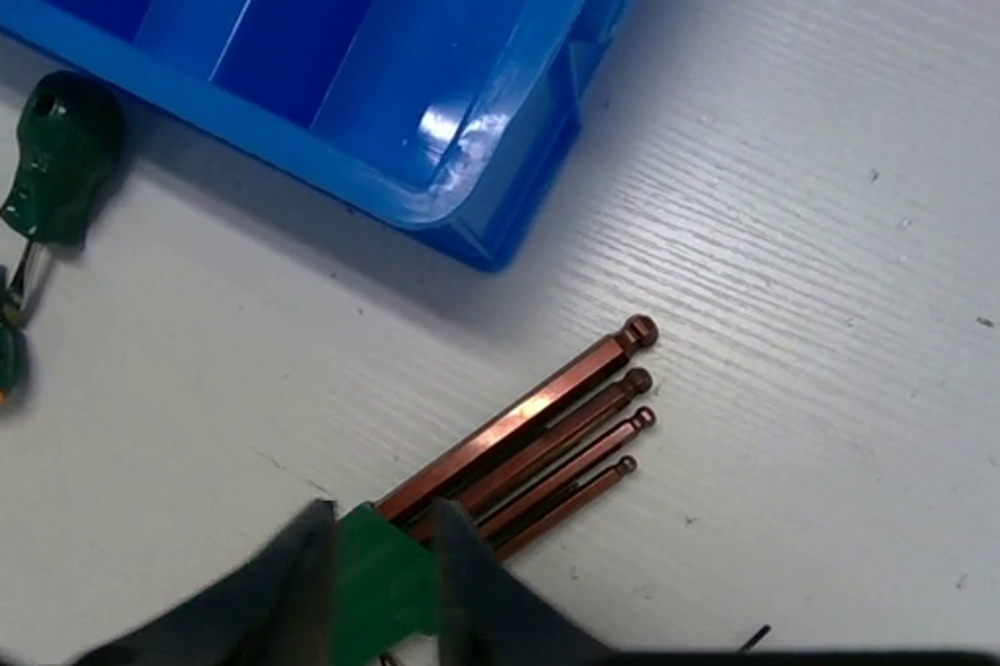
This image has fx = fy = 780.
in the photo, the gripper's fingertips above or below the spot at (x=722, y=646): Above.
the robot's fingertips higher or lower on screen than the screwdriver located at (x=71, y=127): Lower.
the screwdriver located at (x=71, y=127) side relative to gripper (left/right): Left.
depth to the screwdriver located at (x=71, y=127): 26.9 cm.
